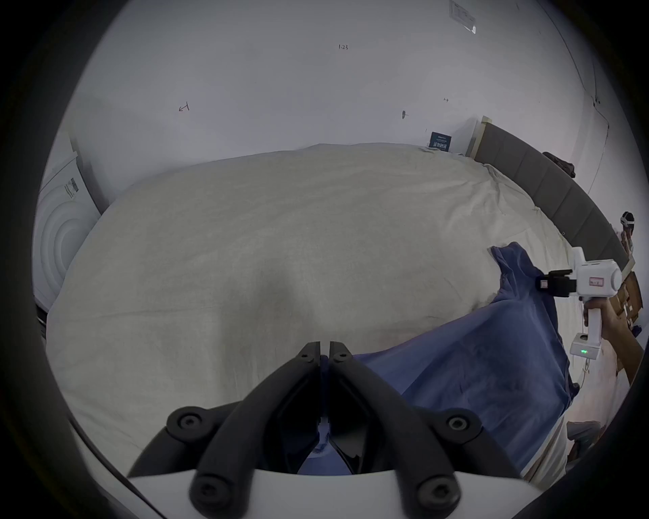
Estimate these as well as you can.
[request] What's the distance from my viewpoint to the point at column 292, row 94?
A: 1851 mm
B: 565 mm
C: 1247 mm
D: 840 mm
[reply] B
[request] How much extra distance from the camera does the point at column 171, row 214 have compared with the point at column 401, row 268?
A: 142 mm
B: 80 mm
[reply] B
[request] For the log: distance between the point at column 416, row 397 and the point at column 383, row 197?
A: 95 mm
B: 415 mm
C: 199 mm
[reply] B
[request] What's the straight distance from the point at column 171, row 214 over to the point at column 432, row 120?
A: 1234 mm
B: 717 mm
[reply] A
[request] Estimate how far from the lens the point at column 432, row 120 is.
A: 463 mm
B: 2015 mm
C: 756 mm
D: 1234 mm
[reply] C
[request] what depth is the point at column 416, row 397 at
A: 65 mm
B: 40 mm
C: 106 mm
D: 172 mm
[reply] D
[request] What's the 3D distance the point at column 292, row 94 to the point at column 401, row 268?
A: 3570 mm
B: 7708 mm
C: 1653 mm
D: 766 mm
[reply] D
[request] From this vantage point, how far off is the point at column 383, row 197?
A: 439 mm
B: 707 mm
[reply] A
